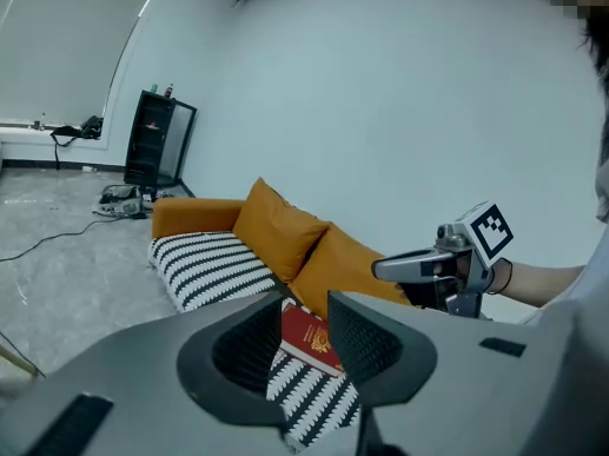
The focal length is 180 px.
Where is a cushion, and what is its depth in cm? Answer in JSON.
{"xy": [280, 232], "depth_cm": 78.8}
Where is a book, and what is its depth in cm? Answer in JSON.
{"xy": [304, 334], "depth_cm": 52.0}
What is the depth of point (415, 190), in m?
0.70
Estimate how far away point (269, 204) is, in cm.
88.7
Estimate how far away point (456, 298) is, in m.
0.17
